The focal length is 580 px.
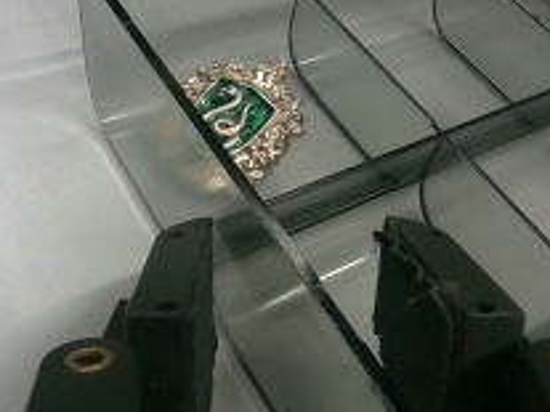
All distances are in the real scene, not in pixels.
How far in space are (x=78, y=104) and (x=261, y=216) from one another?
0.089 m

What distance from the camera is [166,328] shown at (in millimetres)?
65

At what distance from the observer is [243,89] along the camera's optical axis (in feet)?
0.475

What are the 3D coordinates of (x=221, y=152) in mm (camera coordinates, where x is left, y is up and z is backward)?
(8, 8, -91)

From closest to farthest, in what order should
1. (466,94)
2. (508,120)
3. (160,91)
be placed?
(160,91), (508,120), (466,94)

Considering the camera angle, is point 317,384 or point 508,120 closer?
point 317,384

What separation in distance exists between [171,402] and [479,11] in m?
0.165

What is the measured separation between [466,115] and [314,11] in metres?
0.057

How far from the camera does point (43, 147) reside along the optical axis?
0.142 metres

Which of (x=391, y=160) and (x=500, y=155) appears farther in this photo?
(x=500, y=155)

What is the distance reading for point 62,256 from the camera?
0.409 ft

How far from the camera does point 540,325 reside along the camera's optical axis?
13.0 centimetres

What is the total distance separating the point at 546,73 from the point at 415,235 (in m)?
0.116

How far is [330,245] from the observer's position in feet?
0.452

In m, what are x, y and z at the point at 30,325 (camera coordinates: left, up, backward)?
(0.050, -0.024, -0.113)

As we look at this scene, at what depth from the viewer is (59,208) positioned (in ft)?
0.432

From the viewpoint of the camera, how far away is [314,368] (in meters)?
0.088

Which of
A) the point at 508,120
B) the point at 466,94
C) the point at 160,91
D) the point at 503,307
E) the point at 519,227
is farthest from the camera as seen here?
the point at 466,94

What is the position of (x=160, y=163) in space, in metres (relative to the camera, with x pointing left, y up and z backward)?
(0.023, 0.008, -0.116)

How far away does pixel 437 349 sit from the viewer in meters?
0.072

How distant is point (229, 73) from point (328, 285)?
0.193ft

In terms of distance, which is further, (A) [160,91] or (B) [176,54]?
(B) [176,54]

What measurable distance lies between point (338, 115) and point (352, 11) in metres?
0.040
